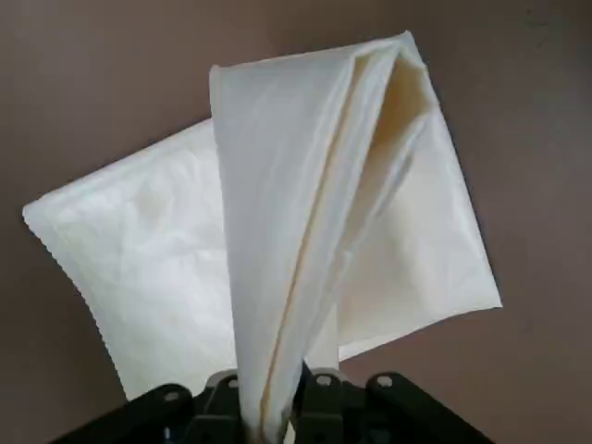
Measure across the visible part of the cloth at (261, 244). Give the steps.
Real size ≈ 36.0 cm
Edge pixels: (104, 336), (449, 135)
Apparent size = sqrt((449 - 104)^2 + (336 - 135)^2) = 399 px
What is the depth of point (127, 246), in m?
0.318
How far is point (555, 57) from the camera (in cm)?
30.6
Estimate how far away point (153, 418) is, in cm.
9.6
